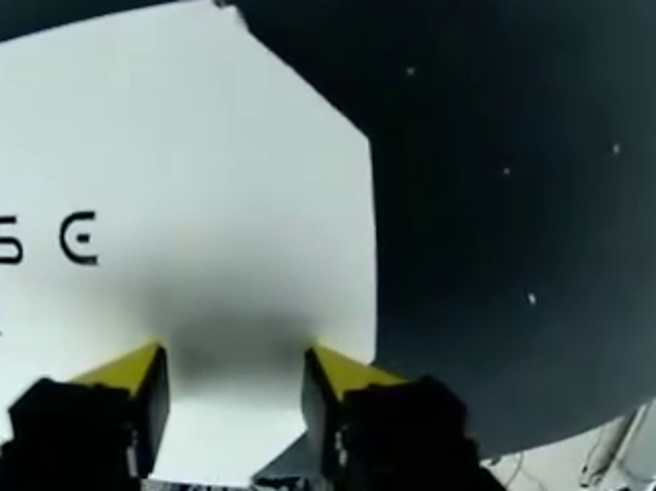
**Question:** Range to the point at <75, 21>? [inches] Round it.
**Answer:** 5 in

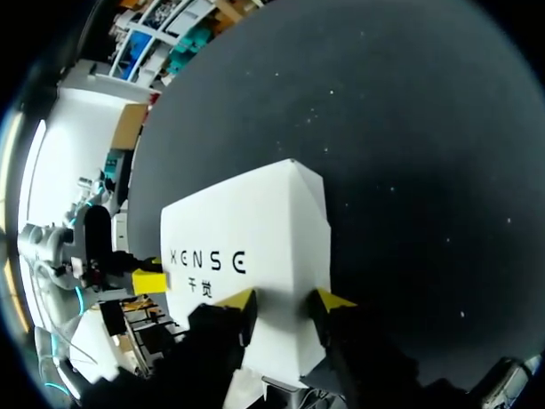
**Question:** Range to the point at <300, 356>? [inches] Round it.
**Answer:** 3 in

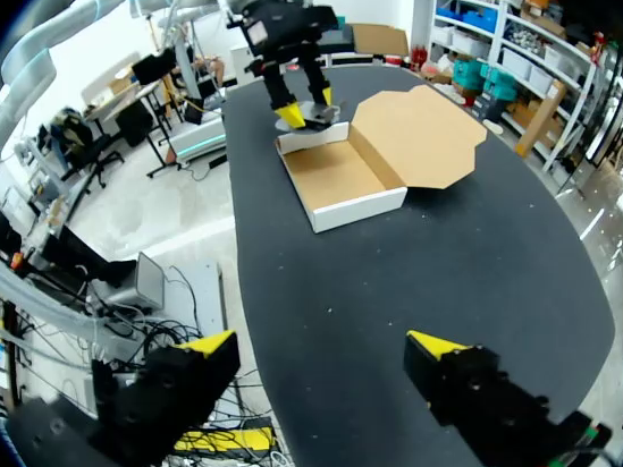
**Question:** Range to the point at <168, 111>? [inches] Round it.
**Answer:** 94 in

